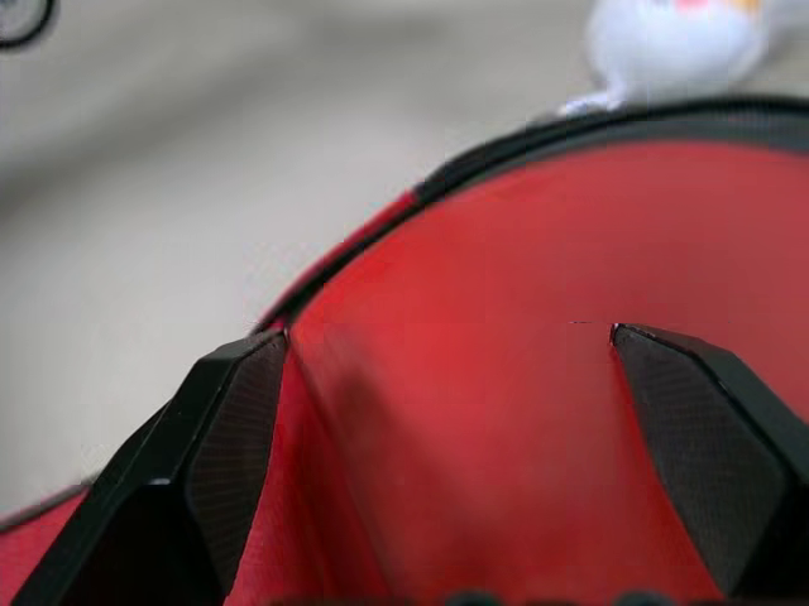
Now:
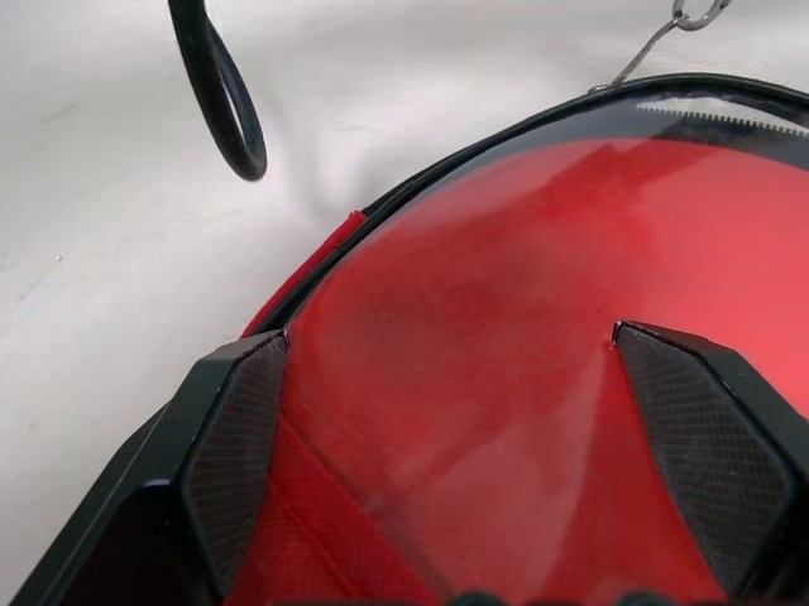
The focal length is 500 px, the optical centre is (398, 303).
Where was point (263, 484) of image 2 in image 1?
on the gripper
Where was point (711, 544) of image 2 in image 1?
on the gripper
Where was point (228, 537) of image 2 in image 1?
on the gripper
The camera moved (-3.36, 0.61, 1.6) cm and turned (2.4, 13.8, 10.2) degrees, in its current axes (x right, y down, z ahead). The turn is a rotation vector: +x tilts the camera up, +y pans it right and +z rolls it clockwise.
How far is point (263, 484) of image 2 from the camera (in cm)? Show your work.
Same point in image 1: it moves with the camera, so can't triangulate
Estimated depth ≈ 8.2 cm
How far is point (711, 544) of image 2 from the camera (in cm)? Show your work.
Same point in image 1: it moves with the camera, so can't triangulate
Estimated depth ≈ 7.1 cm
